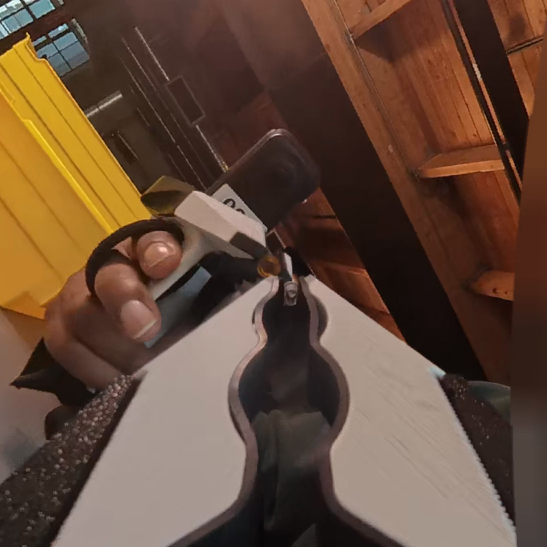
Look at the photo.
How far from the camera would you say the spot at pixel (x=89, y=544) is? Answer in a sentence.
Answer: The estimated depth of the spot at pixel (x=89, y=544) from the camera is 6.3 cm.
Which one is less deep in the scene, the spot at pixel (x=364, y=341) or the spot at pixel (x=20, y=50)? Answer in a sentence.
Answer: Checking the spot at pixel (x=364, y=341) against the spot at pixel (x=20, y=50), the one with less depth is the spot at pixel (x=364, y=341).
Which is at less depth: the spot at pixel (x=309, y=290) or the spot at pixel (x=28, y=62)? Answer in a sentence.
Answer: Between the spot at pixel (x=309, y=290) and the spot at pixel (x=28, y=62), the one that comes first in depth is the spot at pixel (x=309, y=290).
